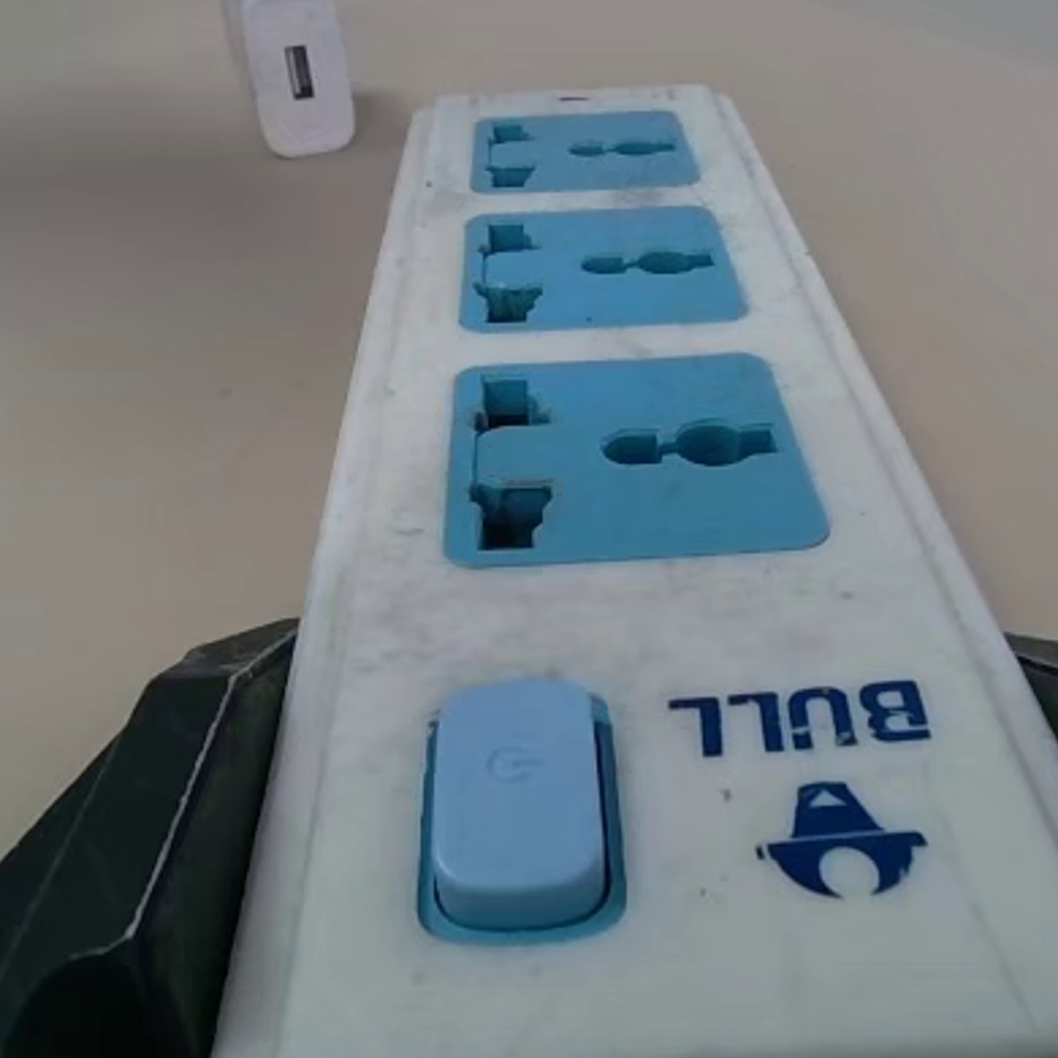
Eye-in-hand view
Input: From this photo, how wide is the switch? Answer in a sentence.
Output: That'd be about 0.011 m.
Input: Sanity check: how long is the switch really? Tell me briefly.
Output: 0.016 m.
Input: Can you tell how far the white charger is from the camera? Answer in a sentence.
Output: The camera is 0.231 m from the white charger.
